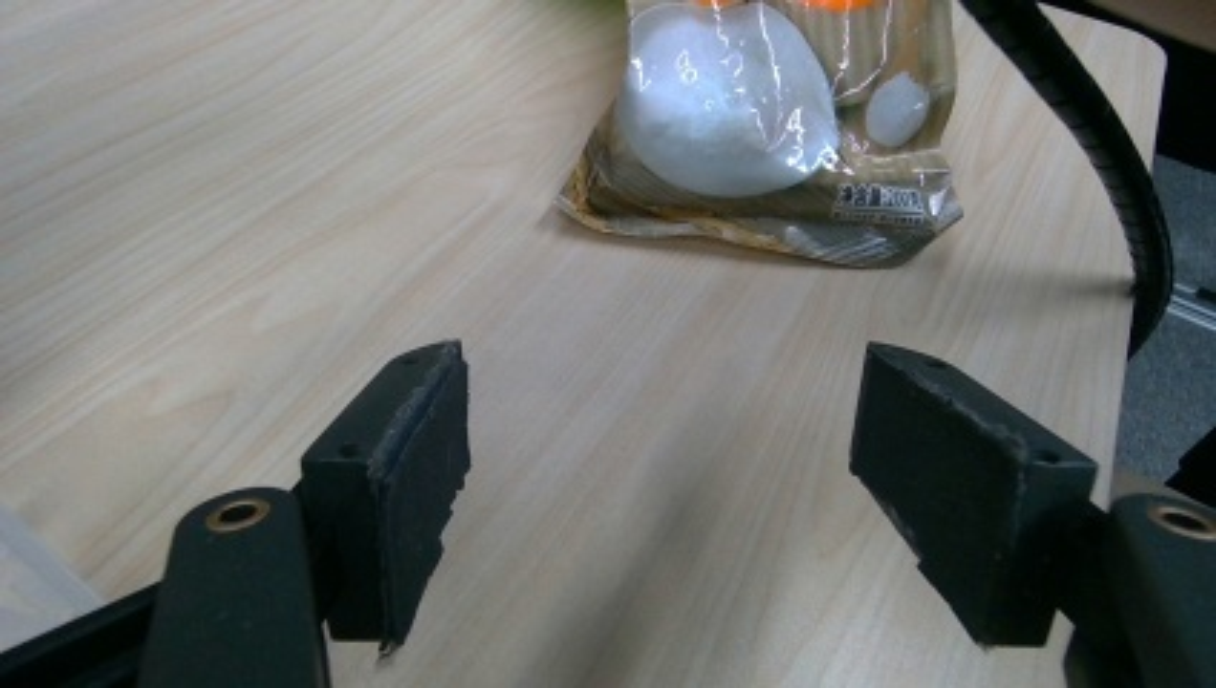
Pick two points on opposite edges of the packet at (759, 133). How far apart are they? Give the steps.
Physical span ≈ 13.0 cm
Opposite edges: (595, 133), (939, 133)
Apparent span = 939 − 595 = 344 px
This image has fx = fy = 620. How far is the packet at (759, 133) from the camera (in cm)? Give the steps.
Distance from the camera = focal length × physical span / apparent span = 620 × 13.0 / 344 = 23.4 cm
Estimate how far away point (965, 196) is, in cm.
26.1
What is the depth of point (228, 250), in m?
0.219
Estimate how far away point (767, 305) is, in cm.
21.9
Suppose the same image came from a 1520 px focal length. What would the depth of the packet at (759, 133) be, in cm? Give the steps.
Distance from the camera = focal length × physical span / apparent span = 1520 × 13.0 / 344 = 57.4 cm
